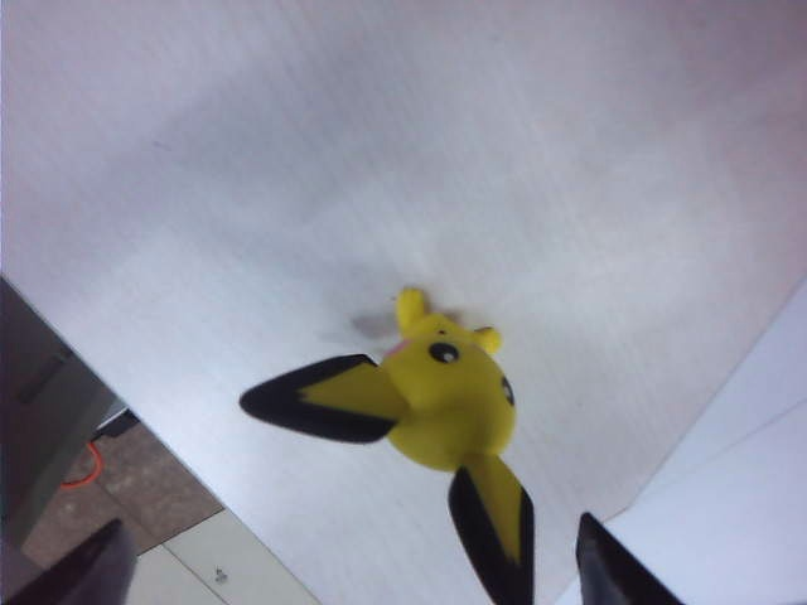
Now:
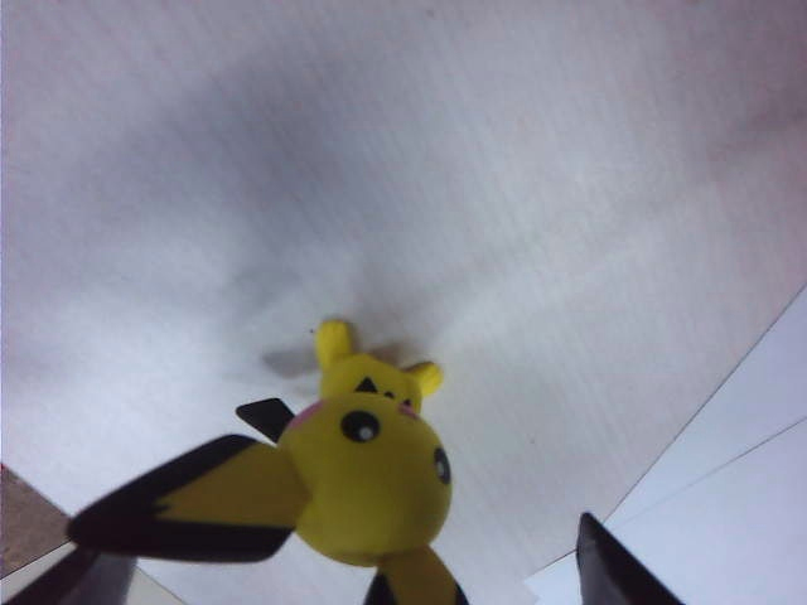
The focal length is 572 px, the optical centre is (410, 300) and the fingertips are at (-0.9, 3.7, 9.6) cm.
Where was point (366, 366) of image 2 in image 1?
[441, 321]
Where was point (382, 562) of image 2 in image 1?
[462, 461]
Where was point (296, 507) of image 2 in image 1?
[399, 407]
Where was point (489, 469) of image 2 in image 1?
[541, 429]
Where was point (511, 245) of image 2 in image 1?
[560, 224]
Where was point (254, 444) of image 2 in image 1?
[363, 363]
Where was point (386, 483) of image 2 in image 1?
[466, 394]
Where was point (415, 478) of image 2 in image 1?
[487, 396]
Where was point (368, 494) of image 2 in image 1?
[452, 401]
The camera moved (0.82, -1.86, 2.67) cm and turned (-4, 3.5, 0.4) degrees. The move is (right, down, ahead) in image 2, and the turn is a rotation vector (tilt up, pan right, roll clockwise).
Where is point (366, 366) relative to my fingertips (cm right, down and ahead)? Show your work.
Match in image 1: (441, 321)
Lens distortion: small
Without the rotation = (441, 321) rotated by (4, -3.5, -0.4) degrees = (406, 281)
Disparity in y = 281 - 366 = -85 px
Pixels from centre = 281 - 300 = -19 px
Depth = (focal length × move down - pixels from centre × move ahead) / disparity = (572 × (-1.86) - (-19) × 2.67) / (-85) = (-1063.92 - (-50.73)) / (-85) = -1013.19 / (-85) = 11.9 cm
Right of the camera = (x - centre x) × depth / focal length = (366 - 410) × 11.9 / 572 = -0.9 cm
Down from the camera = (y - centre y) × depth / focal length = (366 - 300) × 11.9 / 572 = 1.4 cm
Offset = (right, down, depth) - fingertips = (-0.9, 1.4, 11.9) - (-0.9, 3.7, 9.6) = (0.0, -2.3, 2.3) cm
If I closed now, would that point be between the fingertips? no
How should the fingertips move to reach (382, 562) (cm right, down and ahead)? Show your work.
Match in image 1: (462, 461)
Lens distortion: small
Without the rotation = (462, 461) rotated by (4, -3.5, -0.4) degrees = (427, 418)
Disparity in y = 418 - 562 = -144 px
Pixels from centre = 418 - 300 = 118 px
Depth = (focal length × move down - pixels from centre × move ahead) / disparity = (572 × (-1.86) - 118 × 2.67) / (-144) = (-1063.92 - 315.06) / (-144) = -1378.98 / (-144) = 9.6 cm
Right of the camera = (x - centre x) × depth / focal length = (382 - 410) × 9.6 / 572 = -0.5 cm
Down from the camera = (y - centre y) × depth / focal length = (562 - 300) × 9.6 / 572 = 4.4 cm
Offset = (right, down, depth) - fingertips = (-0.5, 4.4, 9.6) - (-0.9, 3.7, 9.6) = (0.4, 0.7, 0.0) cm
If I closed now, would that point be between the fingertips? yes
